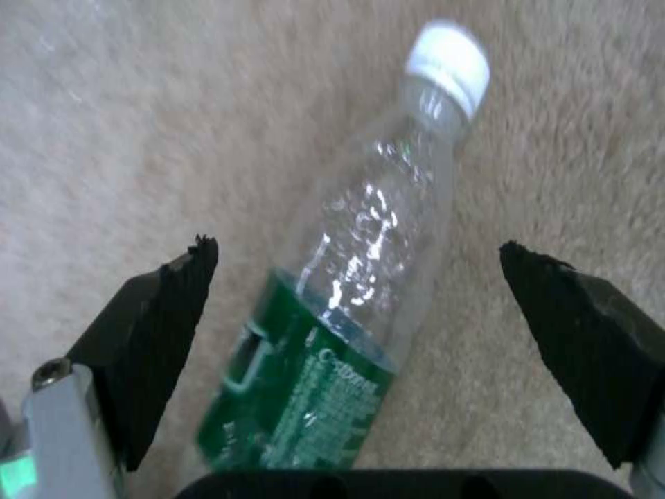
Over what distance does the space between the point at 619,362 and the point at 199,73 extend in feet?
0.645

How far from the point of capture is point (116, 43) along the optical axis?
0.634ft

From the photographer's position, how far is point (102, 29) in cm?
19.5

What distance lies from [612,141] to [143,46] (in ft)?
0.780

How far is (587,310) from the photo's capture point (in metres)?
0.085

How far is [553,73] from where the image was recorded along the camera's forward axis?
150 millimetres

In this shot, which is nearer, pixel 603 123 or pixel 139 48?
pixel 603 123

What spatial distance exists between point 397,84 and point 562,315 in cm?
10.6

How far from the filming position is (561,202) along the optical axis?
14.9cm

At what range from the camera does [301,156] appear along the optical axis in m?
0.171

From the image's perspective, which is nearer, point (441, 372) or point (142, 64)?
point (441, 372)

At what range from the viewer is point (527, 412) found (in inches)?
5.90

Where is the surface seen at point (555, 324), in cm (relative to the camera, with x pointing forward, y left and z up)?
(9.6, -6.3, -1.6)

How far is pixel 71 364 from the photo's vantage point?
65mm

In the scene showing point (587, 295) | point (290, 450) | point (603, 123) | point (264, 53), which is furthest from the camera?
point (264, 53)

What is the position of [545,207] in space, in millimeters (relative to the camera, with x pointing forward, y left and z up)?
(150, -94, 14)

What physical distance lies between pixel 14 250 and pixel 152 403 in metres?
0.194
